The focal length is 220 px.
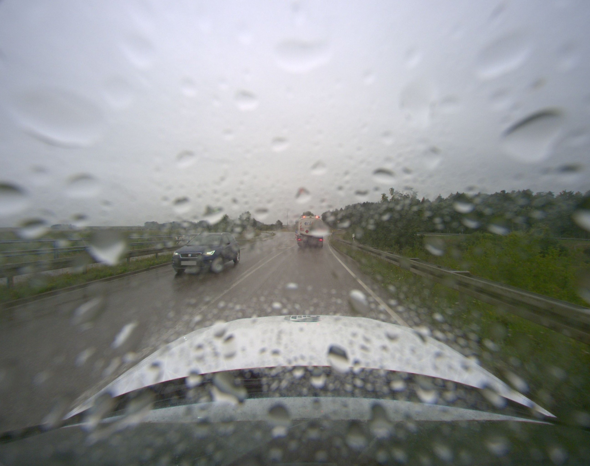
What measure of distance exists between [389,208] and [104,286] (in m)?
17.0

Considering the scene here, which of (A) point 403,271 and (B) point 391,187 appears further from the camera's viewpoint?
(B) point 391,187

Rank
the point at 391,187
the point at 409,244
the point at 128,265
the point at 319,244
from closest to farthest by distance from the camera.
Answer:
the point at 128,265 → the point at 409,244 → the point at 391,187 → the point at 319,244

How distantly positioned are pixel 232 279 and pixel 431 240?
72198 mm

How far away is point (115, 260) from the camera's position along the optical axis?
9.20 meters

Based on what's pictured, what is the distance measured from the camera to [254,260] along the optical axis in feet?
39.8

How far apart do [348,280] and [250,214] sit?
183ft

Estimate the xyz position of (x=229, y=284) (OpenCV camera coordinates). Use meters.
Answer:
(-2.02, 1.51, 6.41)

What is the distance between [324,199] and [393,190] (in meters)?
5.95

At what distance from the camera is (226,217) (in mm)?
76515

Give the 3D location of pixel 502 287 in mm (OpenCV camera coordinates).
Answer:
(5708, 1553, 6199)

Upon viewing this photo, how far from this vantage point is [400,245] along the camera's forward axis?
17.0 metres

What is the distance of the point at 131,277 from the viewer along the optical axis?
836 cm

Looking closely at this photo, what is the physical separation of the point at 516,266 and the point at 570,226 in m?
105

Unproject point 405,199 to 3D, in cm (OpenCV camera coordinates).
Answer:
(845, -252, 1747)

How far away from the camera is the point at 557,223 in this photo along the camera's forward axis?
238 ft

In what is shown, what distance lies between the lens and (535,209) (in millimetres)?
75315

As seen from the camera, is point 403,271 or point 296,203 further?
point 296,203

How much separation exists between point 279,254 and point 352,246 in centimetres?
485

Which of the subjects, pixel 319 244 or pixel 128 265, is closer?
pixel 128 265

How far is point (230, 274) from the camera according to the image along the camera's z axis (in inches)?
320

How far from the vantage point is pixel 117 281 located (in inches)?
306

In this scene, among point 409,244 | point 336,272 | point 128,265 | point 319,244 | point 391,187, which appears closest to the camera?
point 336,272
